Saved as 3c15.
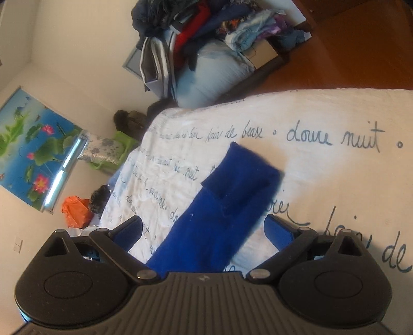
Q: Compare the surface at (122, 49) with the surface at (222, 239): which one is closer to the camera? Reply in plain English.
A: The surface at (222, 239), I think.
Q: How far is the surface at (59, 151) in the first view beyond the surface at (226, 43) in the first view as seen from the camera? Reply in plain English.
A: Roughly 84 centimeters.
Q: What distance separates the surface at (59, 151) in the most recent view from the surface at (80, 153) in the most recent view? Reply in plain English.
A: Around 30 centimeters.
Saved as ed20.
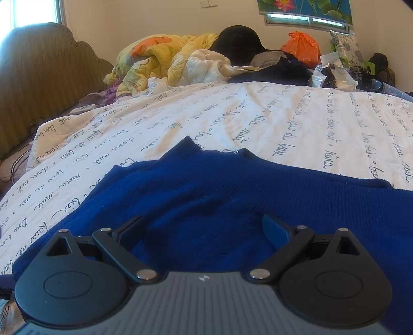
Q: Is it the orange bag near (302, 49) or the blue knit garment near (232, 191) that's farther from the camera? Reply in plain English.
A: That's the orange bag.
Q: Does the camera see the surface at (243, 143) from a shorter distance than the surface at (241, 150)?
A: No
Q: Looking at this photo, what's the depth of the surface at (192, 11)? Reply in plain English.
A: Looks like 152 centimeters.
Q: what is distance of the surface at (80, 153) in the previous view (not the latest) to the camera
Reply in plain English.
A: Somewhere near 209 centimeters.
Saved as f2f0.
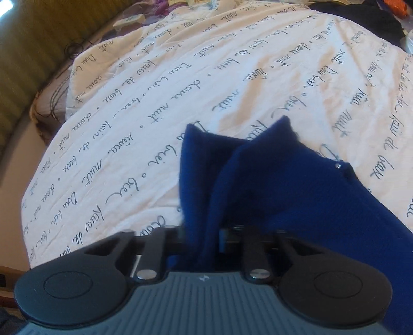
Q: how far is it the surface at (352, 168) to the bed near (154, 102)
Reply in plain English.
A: Approximately 27 centimeters.
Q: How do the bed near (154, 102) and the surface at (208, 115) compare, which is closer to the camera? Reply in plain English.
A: That's the surface at (208, 115).
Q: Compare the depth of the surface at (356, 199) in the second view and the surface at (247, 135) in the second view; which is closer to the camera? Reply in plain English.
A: The surface at (356, 199) in the second view is nearer the lens.
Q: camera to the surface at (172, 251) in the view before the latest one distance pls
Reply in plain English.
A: The camera is 12 centimeters from the surface at (172, 251) in the view before the latest one.
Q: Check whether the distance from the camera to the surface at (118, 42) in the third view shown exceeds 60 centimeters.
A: No
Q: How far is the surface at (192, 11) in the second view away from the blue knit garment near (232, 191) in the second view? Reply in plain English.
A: It comes to 221 centimeters.
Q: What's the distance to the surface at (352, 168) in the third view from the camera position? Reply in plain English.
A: Roughly 15 centimeters from the viewpoint.
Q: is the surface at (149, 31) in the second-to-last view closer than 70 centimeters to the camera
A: No
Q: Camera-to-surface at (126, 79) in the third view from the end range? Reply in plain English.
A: About 207 centimeters.
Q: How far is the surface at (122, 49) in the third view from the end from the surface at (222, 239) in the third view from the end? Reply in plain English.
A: Best guess: 225 centimeters.
